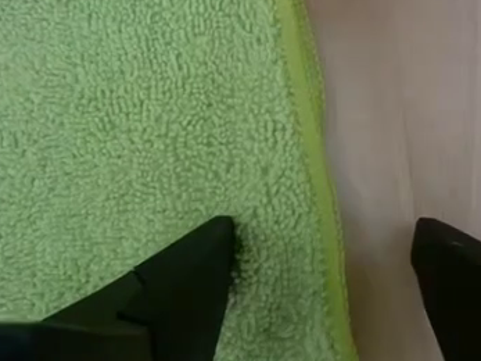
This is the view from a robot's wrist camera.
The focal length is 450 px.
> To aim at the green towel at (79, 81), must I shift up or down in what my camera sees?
Up, in the image.
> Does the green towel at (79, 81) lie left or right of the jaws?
The answer is left.
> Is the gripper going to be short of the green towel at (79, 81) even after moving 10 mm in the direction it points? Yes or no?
Yes.
